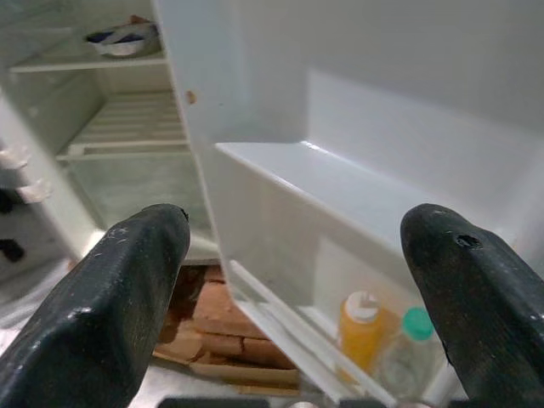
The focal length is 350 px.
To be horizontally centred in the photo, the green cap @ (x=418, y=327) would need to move left.
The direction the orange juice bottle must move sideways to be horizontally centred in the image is left.
